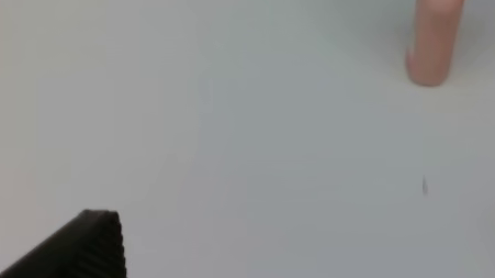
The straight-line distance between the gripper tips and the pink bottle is 11.9 in.
